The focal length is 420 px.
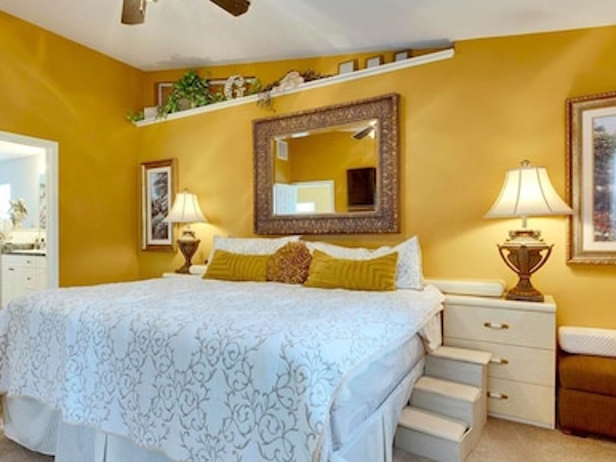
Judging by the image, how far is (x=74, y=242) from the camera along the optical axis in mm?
4194

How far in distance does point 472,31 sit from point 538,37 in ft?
1.36

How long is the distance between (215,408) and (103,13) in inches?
142

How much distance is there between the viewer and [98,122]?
4.42 m

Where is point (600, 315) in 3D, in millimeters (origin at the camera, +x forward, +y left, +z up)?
(3093, -1859, -550)

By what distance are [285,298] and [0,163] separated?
678 centimetres

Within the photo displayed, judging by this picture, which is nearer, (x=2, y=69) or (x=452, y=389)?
(x=452, y=389)

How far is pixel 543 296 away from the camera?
9.78 ft

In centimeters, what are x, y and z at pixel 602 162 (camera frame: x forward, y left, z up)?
(302, -183, 44)

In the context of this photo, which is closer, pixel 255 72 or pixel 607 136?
pixel 607 136

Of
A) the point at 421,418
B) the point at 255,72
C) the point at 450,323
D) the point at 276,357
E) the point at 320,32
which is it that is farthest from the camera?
the point at 255,72

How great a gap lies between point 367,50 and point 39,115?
125 inches

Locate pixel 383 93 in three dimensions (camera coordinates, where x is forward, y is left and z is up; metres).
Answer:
(3.64, -0.59, 1.15)

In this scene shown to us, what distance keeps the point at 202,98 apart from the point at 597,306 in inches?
152

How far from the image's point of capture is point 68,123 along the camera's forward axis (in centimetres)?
408

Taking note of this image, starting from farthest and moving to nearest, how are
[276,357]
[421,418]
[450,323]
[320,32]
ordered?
[320,32] → [450,323] → [421,418] → [276,357]

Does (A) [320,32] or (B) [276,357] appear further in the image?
(A) [320,32]

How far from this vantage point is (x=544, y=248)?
115 inches

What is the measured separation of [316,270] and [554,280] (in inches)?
63.3

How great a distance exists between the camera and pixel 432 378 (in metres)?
2.72

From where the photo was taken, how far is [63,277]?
4049mm

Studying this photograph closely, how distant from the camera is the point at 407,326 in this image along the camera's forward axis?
211 cm

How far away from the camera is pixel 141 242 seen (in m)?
4.87
